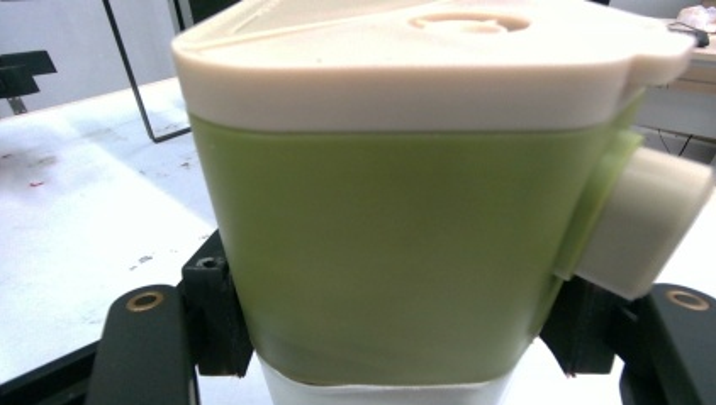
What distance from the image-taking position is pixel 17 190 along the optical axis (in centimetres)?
34.7

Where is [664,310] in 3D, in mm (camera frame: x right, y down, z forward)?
(51, 18, 61)

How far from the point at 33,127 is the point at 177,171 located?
0.263m

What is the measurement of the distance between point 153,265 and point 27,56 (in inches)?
11.68

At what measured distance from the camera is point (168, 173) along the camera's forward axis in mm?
371

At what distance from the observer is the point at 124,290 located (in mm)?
244

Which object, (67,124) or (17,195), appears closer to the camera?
(17,195)

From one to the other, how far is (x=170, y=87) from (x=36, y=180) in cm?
30.1

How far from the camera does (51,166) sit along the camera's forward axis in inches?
15.09

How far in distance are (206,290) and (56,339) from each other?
0.212 meters

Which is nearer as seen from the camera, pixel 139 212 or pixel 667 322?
pixel 667 322

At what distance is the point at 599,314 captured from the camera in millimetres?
71

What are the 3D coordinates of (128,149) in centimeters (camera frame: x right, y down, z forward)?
(-26.2, -6.0, 41.7)

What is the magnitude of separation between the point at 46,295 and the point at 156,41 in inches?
75.39

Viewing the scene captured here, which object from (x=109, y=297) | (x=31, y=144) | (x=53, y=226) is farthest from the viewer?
(x=31, y=144)

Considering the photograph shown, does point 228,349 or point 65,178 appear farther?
point 65,178

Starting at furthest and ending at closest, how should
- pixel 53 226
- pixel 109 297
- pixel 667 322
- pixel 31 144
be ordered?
pixel 31 144 → pixel 53 226 → pixel 109 297 → pixel 667 322

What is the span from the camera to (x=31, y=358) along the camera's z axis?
204mm

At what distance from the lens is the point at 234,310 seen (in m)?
0.075

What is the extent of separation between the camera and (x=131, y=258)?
0.269m

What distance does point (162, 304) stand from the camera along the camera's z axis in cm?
6.7

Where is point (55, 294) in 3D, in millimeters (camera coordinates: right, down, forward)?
(-200, 61, 242)

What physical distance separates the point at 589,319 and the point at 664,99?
1.718 metres
